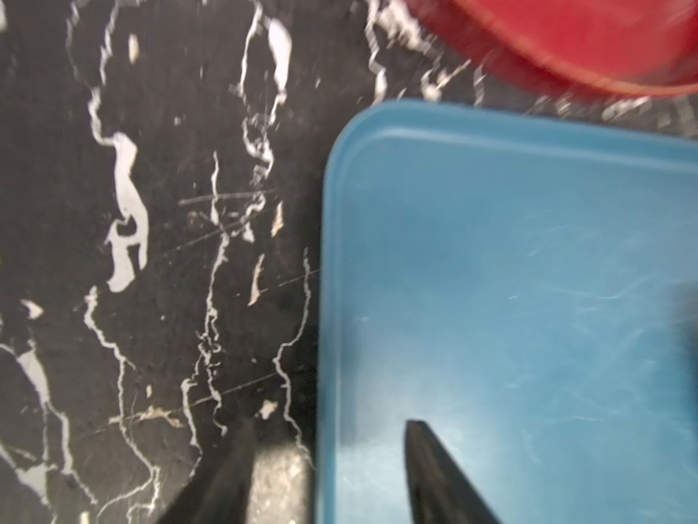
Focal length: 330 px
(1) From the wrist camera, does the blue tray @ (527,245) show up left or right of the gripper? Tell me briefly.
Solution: Hmm, right.
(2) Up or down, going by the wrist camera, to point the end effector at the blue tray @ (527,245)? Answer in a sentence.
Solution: Go up.
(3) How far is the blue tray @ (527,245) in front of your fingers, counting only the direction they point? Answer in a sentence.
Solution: It's 75 millimetres.
